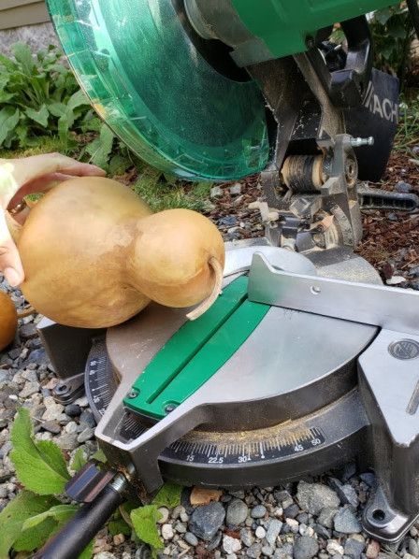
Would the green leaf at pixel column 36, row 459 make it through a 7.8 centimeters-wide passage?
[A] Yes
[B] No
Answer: [A] Yes
